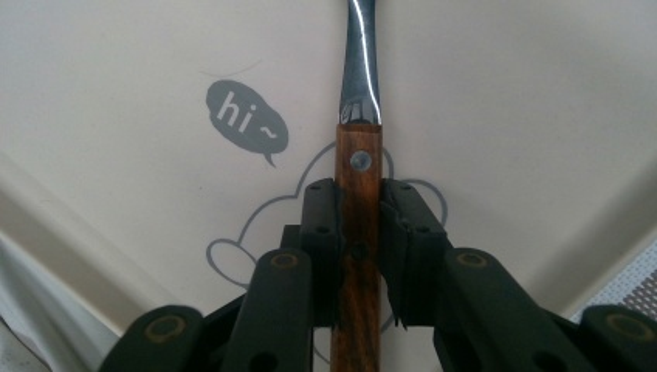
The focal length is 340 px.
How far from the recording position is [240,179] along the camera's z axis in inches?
4.64

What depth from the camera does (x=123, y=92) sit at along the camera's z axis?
0.390 feet

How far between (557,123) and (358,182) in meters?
0.068

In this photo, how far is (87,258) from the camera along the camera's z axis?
12.6 cm

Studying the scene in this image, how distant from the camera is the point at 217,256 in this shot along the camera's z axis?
0.403 ft

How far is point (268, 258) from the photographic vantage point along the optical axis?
0.231 feet

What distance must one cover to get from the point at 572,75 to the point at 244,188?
0.363ft

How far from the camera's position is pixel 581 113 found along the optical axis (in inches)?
4.04

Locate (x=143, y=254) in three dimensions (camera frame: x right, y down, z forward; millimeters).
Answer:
(-70, 26, 126)

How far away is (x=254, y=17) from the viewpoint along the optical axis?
110mm

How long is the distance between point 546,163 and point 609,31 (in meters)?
0.042

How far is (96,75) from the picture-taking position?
119 mm

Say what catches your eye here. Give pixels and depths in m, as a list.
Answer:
- brown wooden handle (357,225): 0.087 m

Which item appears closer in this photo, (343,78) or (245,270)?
(343,78)

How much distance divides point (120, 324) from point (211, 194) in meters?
0.056

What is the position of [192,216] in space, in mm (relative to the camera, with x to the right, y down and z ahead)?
(-49, 11, 122)

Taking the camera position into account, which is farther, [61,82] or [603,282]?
[61,82]

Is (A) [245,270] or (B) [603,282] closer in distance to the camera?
(B) [603,282]
